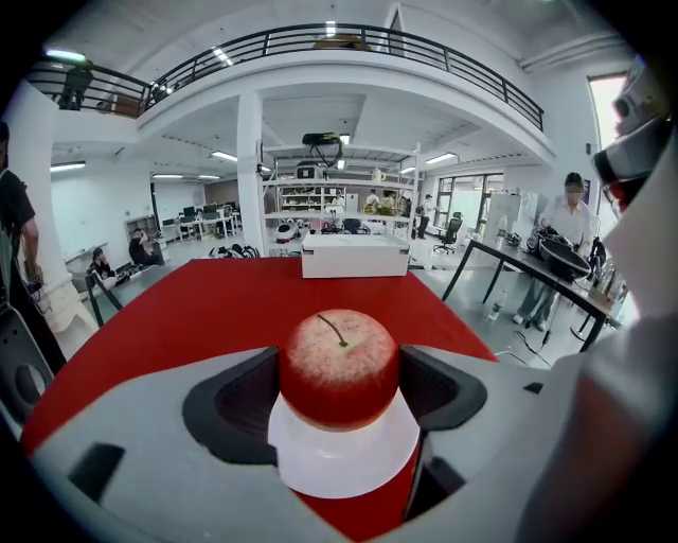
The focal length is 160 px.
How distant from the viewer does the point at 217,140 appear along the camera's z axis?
2690 mm

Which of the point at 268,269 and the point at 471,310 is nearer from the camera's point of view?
the point at 268,269

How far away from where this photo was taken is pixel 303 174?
6.160ft

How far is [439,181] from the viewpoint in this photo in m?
4.991

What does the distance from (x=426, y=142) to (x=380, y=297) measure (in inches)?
191.78

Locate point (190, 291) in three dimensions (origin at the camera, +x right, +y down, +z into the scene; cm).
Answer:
(-33.5, 4.9, 28.1)

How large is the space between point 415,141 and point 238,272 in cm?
485.7

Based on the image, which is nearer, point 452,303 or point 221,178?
point 452,303

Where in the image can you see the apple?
(340,365)

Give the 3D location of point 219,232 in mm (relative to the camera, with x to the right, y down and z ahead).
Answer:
(-4402, -1359, 5036)

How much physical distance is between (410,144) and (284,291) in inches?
200.24

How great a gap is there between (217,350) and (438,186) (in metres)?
7.014

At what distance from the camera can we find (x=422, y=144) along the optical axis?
3.349m

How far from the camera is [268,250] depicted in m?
2.108

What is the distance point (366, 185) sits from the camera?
5.780 ft

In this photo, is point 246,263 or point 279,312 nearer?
point 279,312

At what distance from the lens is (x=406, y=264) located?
362 mm

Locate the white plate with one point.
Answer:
(344, 462)

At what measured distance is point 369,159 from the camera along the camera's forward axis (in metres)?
2.270
